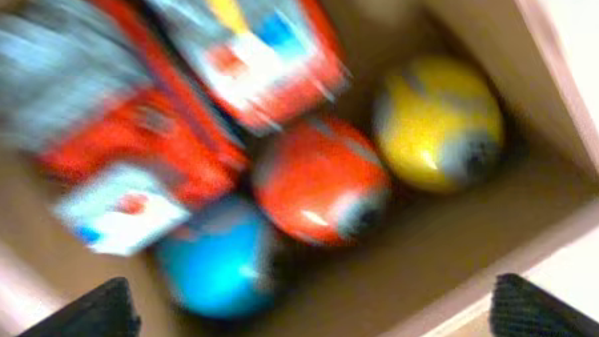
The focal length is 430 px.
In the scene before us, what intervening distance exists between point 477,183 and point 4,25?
0.646 feet

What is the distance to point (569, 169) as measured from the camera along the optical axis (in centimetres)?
16.0

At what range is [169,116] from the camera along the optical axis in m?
0.17

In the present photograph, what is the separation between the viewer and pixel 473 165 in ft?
0.60

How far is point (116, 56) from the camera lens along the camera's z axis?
15.4 centimetres

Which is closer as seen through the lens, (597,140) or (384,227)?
(597,140)

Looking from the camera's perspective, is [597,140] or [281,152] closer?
[597,140]

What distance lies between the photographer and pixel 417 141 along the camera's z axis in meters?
0.18

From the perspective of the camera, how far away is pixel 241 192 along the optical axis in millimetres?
210

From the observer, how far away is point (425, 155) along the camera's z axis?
183 millimetres

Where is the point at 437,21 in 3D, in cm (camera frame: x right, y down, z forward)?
(6.7, -7.1, 20.3)

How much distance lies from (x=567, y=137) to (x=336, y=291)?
0.384 ft

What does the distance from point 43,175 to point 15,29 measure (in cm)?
6.2

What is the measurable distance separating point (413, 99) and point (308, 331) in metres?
0.11

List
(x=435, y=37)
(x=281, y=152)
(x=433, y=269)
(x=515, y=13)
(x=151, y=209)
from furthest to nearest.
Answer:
(x=435, y=37)
(x=281, y=152)
(x=433, y=269)
(x=151, y=209)
(x=515, y=13)

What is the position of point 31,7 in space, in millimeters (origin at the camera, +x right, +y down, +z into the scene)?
(-96, -58, 154)

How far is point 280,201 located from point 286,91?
0.05m

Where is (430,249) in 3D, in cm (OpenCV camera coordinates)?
(5.5, 3.4, 18.1)

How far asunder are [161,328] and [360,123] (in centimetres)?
13.5

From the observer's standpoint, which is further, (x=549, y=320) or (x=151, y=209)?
(x=151, y=209)

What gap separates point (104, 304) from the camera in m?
0.09

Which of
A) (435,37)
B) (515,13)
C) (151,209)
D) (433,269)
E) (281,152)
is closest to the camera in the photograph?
(515,13)

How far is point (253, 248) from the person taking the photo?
0.637 ft
